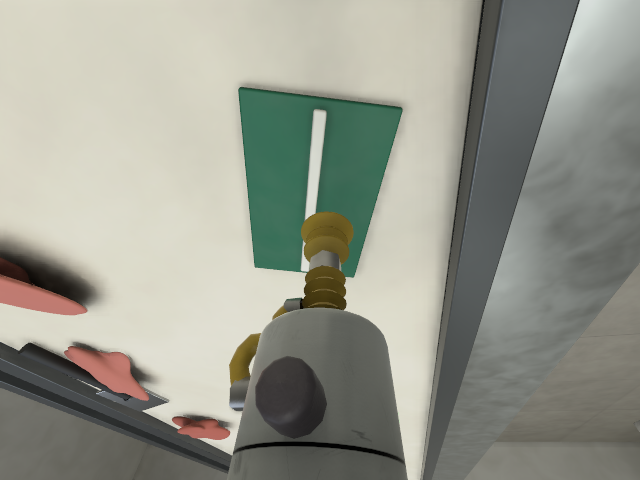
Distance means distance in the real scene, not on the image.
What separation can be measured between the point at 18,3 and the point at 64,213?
183 millimetres

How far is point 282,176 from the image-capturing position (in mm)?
230

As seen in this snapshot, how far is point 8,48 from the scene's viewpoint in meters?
0.181

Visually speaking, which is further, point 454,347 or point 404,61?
point 454,347

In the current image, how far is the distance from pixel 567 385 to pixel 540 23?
3.812 m

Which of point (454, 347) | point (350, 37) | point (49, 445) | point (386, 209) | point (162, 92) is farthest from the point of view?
point (49, 445)

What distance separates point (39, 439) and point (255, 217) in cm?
592.3

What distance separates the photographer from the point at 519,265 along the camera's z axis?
349mm

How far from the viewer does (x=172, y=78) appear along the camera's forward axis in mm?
189

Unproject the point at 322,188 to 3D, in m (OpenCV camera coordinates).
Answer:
(0.002, -0.046, 0.236)

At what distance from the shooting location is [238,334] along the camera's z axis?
1.410 feet

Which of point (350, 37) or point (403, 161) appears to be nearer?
point (350, 37)

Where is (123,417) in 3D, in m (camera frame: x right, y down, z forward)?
(-0.535, 0.483, 0.715)

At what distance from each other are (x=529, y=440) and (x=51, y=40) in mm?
6060

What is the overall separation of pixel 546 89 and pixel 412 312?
0.281 meters

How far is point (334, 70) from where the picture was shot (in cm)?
18.1

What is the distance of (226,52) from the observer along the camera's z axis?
6.98 inches

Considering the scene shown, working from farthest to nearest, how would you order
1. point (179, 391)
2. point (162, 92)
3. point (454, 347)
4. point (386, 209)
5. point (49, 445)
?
1. point (49, 445)
2. point (179, 391)
3. point (454, 347)
4. point (386, 209)
5. point (162, 92)

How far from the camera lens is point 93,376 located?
20.03 inches

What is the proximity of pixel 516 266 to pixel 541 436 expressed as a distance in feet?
17.813

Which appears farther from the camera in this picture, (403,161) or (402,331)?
(402,331)

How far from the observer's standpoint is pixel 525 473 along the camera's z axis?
12.601 feet

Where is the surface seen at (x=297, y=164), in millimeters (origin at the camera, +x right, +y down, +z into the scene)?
(-19, -64, 222)
